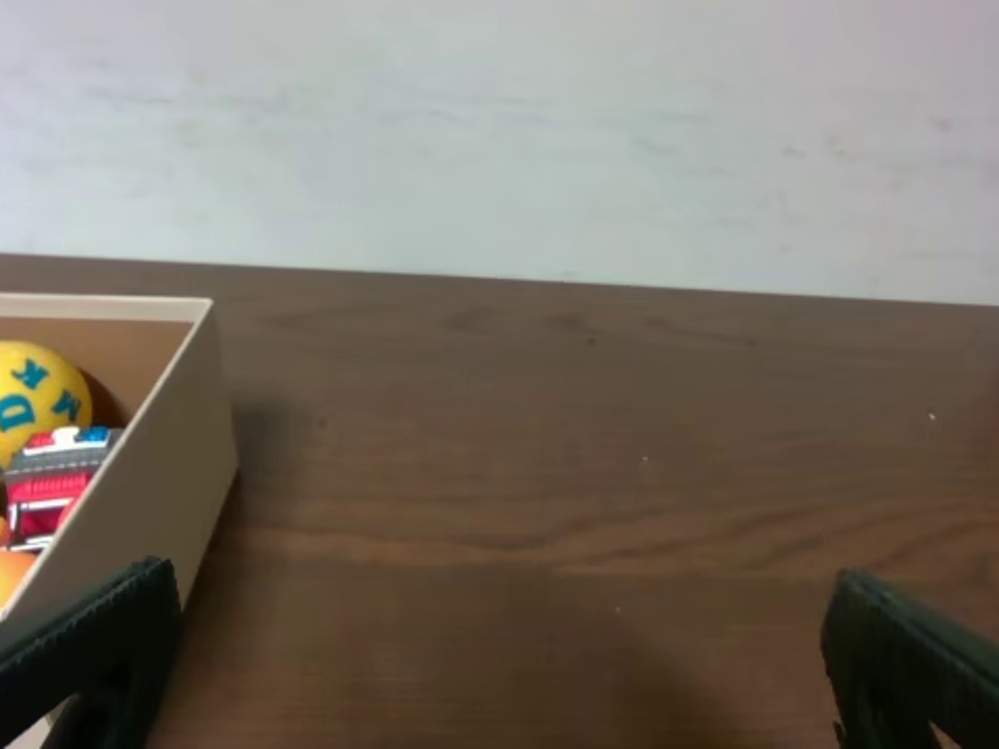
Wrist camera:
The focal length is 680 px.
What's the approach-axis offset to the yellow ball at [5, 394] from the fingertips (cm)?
17.1 cm
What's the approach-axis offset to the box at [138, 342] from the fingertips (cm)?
22.5 cm
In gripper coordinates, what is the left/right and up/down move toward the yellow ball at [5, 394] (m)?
0.199 m left / 0.050 m down
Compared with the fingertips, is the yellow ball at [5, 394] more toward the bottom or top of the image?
top
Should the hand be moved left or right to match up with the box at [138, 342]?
left
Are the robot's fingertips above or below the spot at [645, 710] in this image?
above
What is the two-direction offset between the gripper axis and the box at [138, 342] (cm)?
17.0 cm left / 4.9 cm down
